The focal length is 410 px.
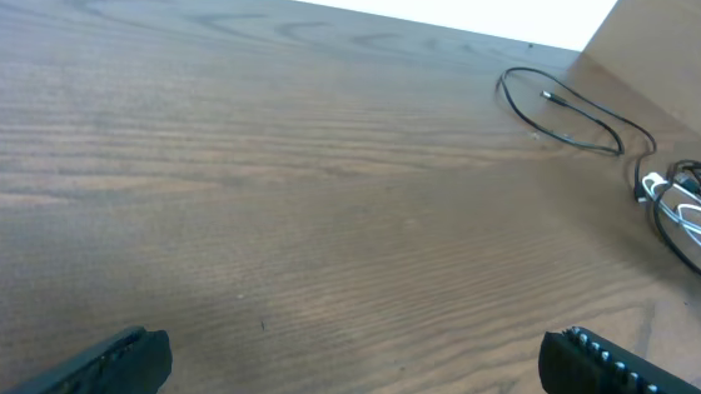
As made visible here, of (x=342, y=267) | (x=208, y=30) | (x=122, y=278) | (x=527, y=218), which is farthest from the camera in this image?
(x=208, y=30)

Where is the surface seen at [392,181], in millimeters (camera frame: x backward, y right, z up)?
(-339, 35, 12)

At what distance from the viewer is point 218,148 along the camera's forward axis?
0.30m

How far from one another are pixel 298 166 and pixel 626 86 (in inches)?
33.73

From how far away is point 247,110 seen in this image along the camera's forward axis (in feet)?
1.12

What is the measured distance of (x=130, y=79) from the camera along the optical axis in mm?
320

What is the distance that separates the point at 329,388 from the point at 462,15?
2.253 ft

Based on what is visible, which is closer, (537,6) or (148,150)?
(148,150)

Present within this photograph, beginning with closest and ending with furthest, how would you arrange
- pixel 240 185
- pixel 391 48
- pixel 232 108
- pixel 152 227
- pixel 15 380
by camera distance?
pixel 15 380
pixel 152 227
pixel 240 185
pixel 232 108
pixel 391 48

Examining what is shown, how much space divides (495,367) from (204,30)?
1.306 feet

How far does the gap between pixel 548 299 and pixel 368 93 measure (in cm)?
26.7

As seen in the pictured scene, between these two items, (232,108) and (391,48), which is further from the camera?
(391,48)

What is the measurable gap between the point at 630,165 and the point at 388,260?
0.46 meters

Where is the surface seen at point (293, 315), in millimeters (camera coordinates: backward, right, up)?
(-221, -31, -65)

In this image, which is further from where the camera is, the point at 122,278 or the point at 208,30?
the point at 208,30

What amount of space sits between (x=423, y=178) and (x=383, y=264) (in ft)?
0.38

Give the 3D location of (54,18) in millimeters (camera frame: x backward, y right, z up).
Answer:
(-345, -248, 150)

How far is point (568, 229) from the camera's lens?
37.9 centimetres

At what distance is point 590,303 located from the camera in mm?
312

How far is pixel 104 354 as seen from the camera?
0.07 meters

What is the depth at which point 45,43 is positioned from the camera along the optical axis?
0.32m

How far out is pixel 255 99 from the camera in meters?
0.36

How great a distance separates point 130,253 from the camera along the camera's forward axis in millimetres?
216
